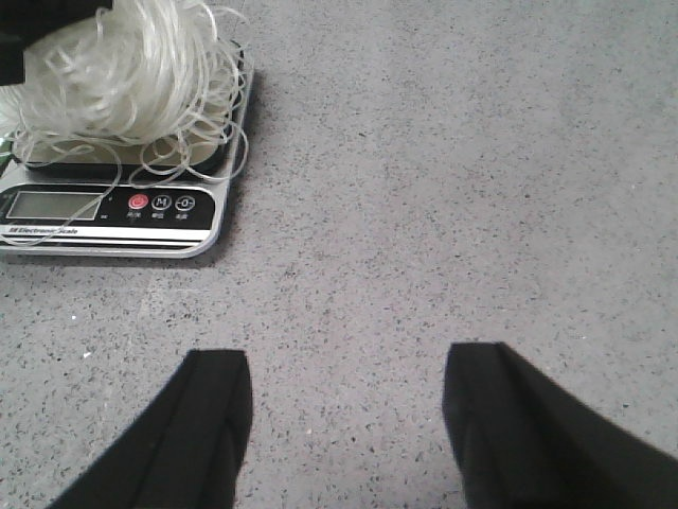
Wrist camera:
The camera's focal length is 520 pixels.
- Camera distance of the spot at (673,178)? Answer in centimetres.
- The depth is 36.9 cm.
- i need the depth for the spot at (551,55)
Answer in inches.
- Depth: 18.1 in.
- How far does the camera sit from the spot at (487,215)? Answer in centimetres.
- Approximately 34.9 cm.
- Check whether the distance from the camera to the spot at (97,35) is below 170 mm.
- no
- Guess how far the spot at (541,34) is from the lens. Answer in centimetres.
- Close to 47.9 cm.
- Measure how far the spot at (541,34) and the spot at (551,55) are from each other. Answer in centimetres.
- That's roughly 3.4 cm.
